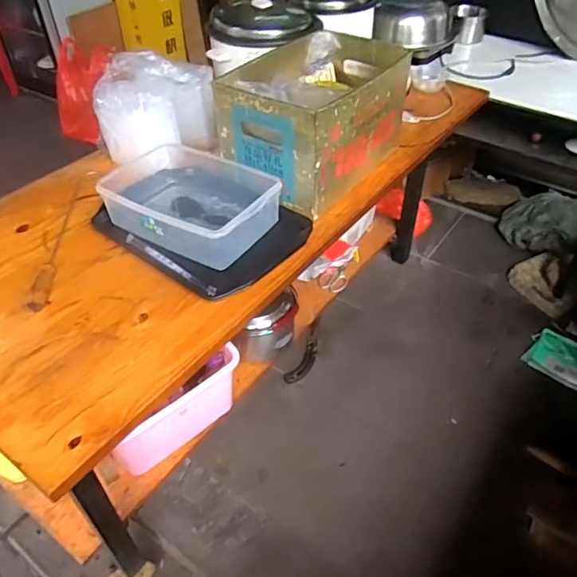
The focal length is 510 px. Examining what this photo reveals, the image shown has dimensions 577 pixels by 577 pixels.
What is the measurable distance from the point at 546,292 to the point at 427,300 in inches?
17.52

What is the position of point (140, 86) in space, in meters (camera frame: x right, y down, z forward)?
(-0.337, -0.461, 1.169)

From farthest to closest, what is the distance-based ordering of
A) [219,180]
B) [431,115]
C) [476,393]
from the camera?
[476,393] > [431,115] > [219,180]

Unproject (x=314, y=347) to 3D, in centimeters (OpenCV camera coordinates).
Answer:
(8.8, 19.8, 173.6)

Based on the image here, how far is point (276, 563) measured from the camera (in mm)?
1308

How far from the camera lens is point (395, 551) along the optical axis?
127.7 cm

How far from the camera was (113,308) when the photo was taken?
90.2 centimetres

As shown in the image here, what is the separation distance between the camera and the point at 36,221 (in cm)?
107.0

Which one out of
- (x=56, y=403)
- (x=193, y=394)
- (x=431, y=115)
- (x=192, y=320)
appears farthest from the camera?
(x=431, y=115)

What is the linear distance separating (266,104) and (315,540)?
1.080 m

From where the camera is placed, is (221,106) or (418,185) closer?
(221,106)

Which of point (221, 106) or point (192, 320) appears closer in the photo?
point (192, 320)

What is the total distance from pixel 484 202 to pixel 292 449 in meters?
1.366

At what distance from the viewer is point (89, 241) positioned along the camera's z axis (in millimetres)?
1020

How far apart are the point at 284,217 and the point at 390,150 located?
0.350 m

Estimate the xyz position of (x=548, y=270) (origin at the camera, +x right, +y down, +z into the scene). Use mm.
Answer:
(942, -65, 1856)

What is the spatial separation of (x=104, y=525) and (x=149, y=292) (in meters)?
0.514

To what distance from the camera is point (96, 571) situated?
4.221ft

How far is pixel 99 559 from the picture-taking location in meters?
1.306

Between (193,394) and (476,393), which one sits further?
(476,393)

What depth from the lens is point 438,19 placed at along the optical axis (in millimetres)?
1673

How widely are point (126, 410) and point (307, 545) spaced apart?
2.690ft

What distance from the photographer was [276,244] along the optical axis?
39.15 inches
